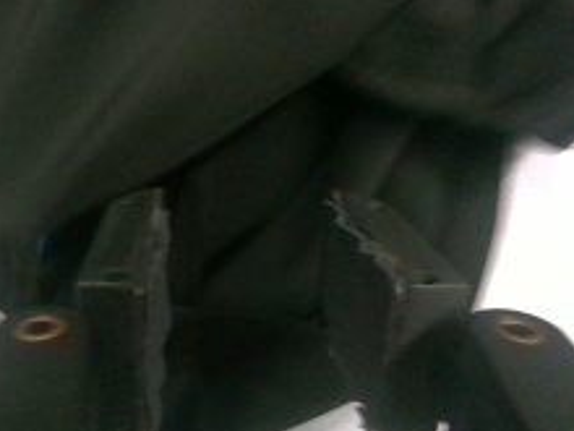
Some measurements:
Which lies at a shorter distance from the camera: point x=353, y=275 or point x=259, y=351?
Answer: point x=353, y=275
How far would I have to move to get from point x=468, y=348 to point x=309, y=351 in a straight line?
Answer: about 46 millimetres
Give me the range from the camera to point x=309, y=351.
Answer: about 114 millimetres
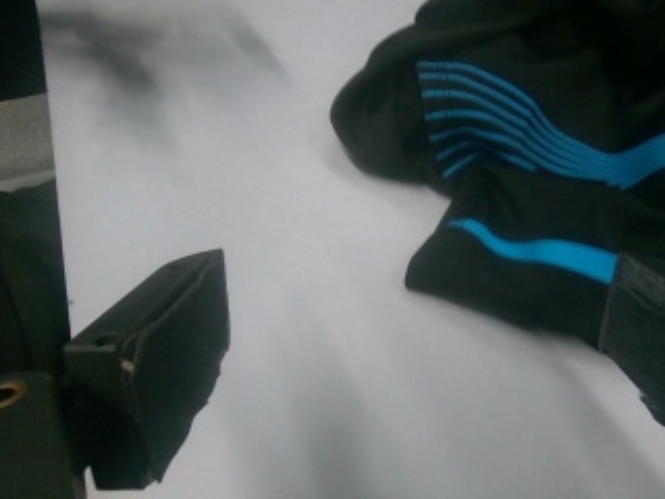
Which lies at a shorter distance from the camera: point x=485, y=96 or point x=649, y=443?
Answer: point x=649, y=443
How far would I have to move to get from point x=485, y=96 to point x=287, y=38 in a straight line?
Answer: about 222 millimetres
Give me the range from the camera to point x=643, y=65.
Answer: about 213 millimetres
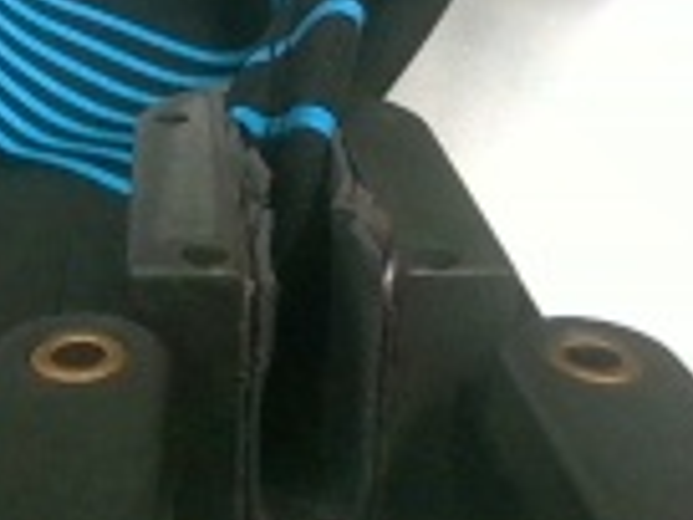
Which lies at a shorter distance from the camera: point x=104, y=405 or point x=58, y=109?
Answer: point x=104, y=405
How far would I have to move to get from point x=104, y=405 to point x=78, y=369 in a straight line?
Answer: about 7 millimetres
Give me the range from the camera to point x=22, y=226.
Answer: about 166 millimetres
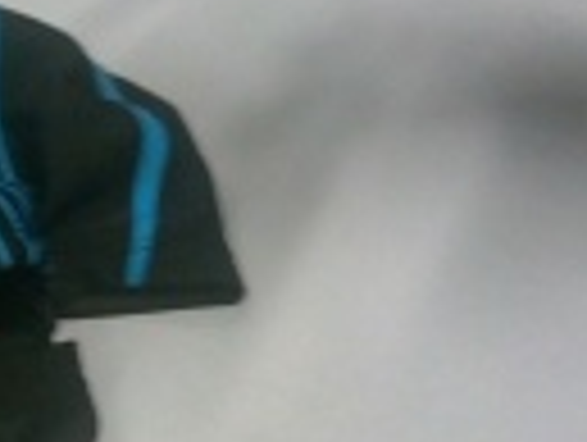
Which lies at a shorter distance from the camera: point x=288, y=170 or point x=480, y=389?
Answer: point x=480, y=389
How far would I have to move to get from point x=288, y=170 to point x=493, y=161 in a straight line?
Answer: about 89 millimetres
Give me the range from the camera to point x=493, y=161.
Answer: about 420 millimetres
